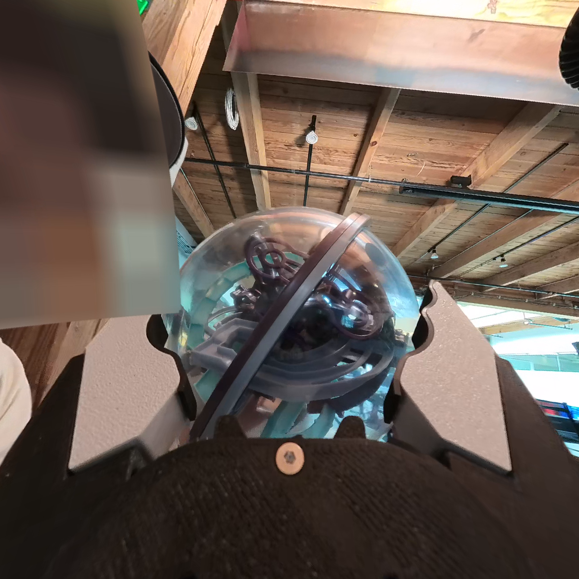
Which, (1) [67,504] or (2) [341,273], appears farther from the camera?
(2) [341,273]

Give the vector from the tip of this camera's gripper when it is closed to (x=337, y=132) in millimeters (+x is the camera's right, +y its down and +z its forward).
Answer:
(521, -1684, 2481)

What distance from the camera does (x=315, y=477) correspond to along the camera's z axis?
4.7 cm

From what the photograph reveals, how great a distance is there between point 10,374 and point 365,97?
2.908m

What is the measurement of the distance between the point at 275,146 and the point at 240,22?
5.441ft

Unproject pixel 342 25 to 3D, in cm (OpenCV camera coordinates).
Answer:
(27.8, -138.9, 127.8)

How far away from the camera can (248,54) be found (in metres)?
1.217

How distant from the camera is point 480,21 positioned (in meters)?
1.287

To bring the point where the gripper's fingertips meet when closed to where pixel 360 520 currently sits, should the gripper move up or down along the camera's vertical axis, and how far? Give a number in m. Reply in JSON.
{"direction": "down", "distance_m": 0.054}

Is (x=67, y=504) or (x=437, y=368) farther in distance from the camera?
(x=437, y=368)

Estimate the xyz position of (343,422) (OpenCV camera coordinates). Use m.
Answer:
(0.013, 0.032, 0.059)

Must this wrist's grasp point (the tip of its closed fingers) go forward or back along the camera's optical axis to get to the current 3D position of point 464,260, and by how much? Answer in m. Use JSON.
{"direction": "forward", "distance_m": 4.362}

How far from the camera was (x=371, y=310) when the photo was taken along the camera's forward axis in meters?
0.118

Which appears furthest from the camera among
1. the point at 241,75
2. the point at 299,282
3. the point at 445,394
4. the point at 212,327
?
the point at 241,75

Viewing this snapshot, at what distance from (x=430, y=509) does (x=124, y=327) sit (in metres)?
0.098

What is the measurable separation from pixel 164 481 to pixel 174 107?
278mm

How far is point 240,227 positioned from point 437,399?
0.376 feet

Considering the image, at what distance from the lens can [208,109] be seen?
2596mm

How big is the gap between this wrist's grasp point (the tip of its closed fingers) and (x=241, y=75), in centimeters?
253.2

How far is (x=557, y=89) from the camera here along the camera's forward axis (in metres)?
1.136

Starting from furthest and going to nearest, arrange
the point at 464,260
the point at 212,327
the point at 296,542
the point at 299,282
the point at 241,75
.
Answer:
the point at 464,260
the point at 241,75
the point at 212,327
the point at 299,282
the point at 296,542

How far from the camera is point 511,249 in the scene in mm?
4294

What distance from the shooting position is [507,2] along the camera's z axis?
3.973 feet

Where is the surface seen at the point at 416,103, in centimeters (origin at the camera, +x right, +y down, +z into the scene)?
(116.4, -171.0, 223.5)

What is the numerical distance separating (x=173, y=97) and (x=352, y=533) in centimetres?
30.6

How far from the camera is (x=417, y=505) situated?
0.143 ft

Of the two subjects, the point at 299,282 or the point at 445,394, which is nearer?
the point at 445,394
